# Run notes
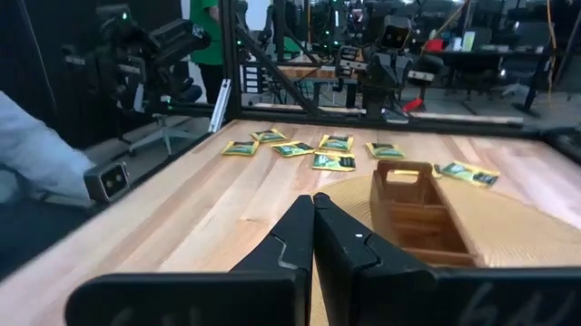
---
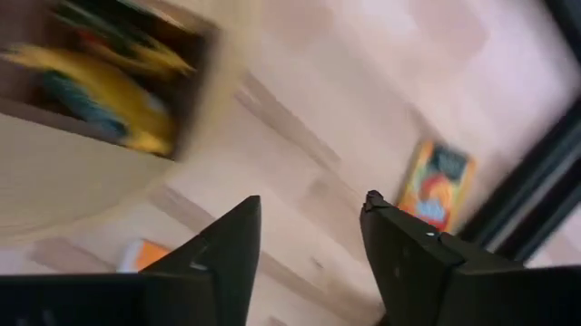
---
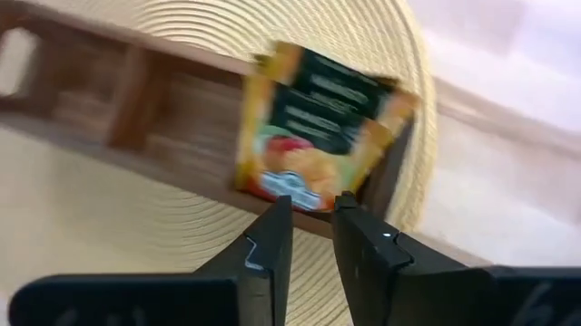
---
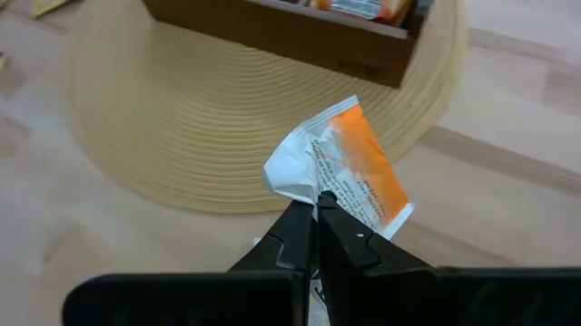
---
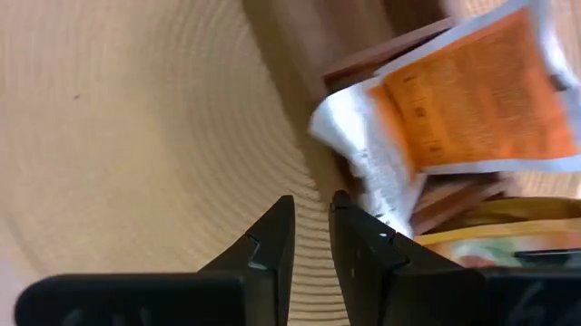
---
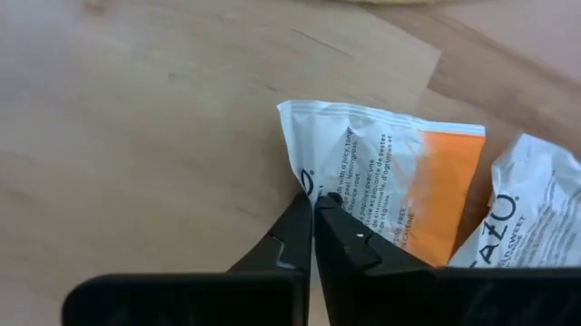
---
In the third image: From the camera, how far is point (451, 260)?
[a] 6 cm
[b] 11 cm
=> a
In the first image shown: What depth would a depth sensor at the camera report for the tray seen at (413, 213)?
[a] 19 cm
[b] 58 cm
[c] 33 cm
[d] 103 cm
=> c
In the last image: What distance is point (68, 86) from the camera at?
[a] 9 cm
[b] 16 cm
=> a
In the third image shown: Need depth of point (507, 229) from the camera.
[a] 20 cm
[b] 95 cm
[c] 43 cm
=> a
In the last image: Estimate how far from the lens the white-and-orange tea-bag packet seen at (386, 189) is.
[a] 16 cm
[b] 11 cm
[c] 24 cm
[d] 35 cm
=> b
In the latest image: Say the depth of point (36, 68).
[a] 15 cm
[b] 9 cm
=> b
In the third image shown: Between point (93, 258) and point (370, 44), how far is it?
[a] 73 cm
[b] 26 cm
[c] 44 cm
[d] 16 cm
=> b
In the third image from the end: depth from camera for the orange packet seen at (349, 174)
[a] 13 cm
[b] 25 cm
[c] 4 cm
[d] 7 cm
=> a
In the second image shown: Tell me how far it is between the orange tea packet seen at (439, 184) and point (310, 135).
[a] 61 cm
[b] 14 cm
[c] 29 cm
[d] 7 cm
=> b
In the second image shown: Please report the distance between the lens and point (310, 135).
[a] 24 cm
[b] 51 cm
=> a
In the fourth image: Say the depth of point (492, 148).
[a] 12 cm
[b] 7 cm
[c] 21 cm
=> c
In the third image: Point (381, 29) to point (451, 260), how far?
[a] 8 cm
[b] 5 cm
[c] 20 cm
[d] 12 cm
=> c
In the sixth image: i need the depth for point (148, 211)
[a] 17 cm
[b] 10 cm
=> b
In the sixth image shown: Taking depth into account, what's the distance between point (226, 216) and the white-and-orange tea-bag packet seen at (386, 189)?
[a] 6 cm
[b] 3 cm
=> a
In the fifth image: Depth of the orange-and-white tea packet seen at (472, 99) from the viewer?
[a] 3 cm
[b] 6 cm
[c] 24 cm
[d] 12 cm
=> d
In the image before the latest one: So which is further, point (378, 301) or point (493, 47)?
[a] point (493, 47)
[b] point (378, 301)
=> a
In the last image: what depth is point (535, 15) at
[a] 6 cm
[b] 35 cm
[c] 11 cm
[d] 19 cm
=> c
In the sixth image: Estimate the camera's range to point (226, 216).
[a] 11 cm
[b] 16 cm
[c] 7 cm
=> a
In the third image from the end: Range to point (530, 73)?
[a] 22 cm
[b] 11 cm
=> a
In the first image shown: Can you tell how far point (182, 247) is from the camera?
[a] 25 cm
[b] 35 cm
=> b
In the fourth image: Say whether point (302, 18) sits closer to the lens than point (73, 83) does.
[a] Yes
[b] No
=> a
